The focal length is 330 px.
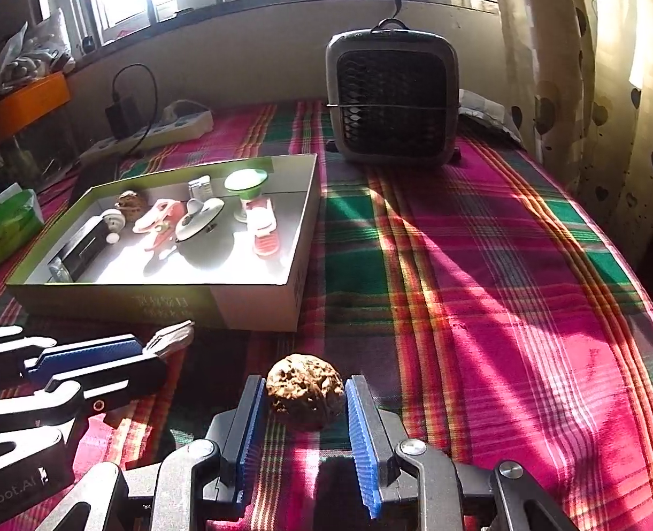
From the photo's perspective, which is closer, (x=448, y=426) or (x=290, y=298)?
(x=448, y=426)

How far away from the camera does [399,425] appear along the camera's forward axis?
8.8 centimetres

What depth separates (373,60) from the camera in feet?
0.785

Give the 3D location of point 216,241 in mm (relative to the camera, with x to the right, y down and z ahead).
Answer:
(-80, -19, 233)

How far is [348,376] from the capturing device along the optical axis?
14.8cm

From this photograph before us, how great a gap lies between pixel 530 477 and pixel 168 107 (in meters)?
0.594

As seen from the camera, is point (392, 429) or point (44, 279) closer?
point (392, 429)

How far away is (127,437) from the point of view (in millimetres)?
124

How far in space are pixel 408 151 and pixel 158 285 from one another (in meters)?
0.236

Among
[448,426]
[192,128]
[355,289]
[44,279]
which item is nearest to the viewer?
[448,426]

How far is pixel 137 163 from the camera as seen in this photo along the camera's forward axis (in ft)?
1.317

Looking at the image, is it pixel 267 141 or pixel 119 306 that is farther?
pixel 267 141

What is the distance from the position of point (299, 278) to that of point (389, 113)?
0.602 feet

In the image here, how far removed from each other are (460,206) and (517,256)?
6.8cm

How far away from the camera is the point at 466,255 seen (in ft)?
0.678

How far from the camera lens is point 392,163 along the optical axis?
298 millimetres

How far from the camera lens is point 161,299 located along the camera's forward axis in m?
0.158

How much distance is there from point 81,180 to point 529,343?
0.558m

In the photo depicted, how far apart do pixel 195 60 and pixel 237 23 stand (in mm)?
106

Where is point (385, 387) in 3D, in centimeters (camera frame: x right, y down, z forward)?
(2.8, 5.5, 14.2)

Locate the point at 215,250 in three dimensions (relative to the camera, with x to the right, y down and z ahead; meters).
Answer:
(-0.078, -0.011, 0.224)

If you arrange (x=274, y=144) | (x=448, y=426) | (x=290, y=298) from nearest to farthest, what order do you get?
(x=448, y=426) → (x=290, y=298) → (x=274, y=144)

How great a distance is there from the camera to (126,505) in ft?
0.168
